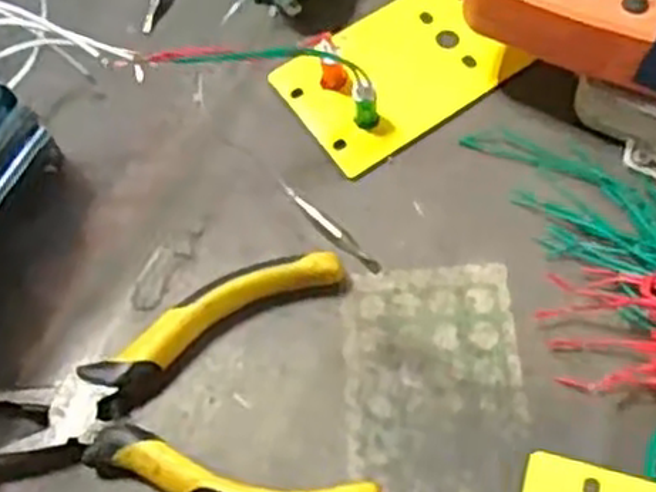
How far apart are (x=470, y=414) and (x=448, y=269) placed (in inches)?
2.16

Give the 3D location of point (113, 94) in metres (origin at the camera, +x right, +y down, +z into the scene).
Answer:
(-0.089, -0.063, 0.389)

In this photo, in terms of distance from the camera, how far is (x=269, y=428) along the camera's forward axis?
327mm

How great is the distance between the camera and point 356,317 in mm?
345

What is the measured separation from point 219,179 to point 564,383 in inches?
5.83

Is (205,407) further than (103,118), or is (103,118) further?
(103,118)

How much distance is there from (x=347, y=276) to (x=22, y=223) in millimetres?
129

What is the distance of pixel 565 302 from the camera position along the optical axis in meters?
0.343

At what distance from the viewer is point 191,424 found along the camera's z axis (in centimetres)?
32.8

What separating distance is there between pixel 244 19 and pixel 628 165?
0.552 feet

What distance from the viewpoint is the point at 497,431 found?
0.325 meters

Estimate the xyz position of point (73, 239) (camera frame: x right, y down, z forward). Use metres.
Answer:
(-0.098, -0.003, 0.364)

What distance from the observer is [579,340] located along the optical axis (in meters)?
0.337

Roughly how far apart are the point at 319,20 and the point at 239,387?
163 millimetres

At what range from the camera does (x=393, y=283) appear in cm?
35.2

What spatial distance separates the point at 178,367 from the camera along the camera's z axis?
1.105 ft

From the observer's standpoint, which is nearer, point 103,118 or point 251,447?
point 251,447

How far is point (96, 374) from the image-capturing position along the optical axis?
0.323m

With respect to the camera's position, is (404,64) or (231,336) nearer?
(231,336)

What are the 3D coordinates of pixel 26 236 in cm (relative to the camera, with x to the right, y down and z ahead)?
(-11.7, -0.4, 36.7)

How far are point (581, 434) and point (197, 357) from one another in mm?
133
